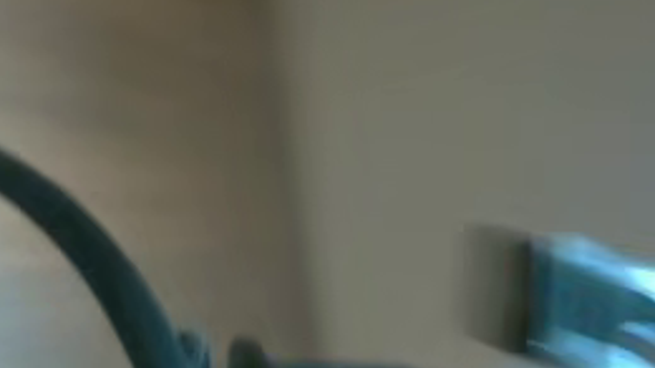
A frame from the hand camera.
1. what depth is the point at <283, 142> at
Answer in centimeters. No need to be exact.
81 centimeters
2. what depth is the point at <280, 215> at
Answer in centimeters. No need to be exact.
80 centimeters
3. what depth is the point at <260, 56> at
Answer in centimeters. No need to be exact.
77 centimeters
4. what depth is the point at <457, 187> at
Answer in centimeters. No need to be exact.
85 centimeters
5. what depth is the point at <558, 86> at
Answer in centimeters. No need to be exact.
82 centimeters
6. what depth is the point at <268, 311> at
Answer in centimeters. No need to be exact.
77 centimeters
